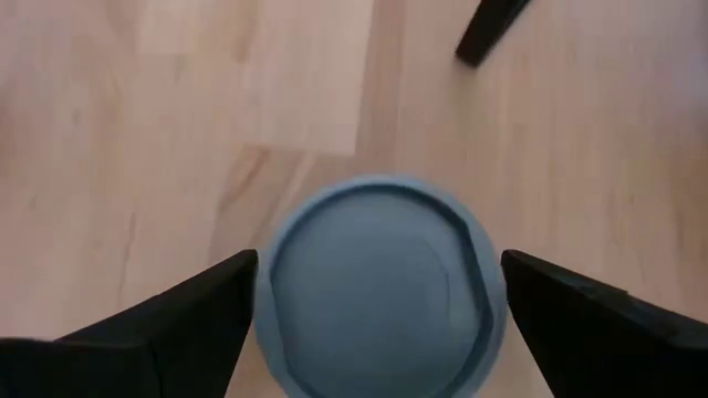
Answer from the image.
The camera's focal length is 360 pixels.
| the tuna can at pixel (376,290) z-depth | 9.5 centimetres |
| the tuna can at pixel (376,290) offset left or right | left by 0.4 centimetres |
